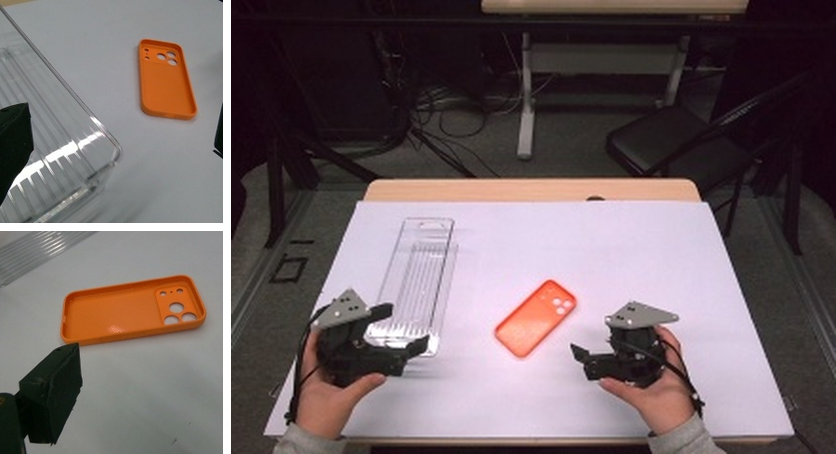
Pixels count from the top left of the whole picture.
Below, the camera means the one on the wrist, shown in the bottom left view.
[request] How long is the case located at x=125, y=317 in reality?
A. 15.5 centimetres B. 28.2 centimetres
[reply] A.
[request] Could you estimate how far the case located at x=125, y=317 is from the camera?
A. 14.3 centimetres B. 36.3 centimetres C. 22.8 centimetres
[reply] C.
